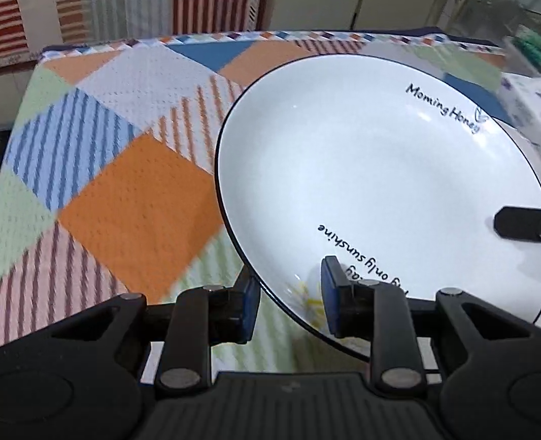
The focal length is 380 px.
The scene depth at the spot at pixel (119, 162) is 33.4 cm.
The range from the camera to the spot at pixel (256, 40) is 46.4 cm.
Looking through the camera, the spot at pixel (11, 109) is about 114.5 cm away.
Between the spot at pixel (237, 77) and the spot at pixel (97, 252), the one closer to the camera is the spot at pixel (97, 252).
The spot at pixel (150, 21) lies at roughly 102.6 cm from the camera.
Looking through the camera, the spot at pixel (155, 286) is about 27.7 cm away.
The spot at pixel (155, 286) lies at a distance from the spot at pixel (256, 40) of about 35.0 cm.
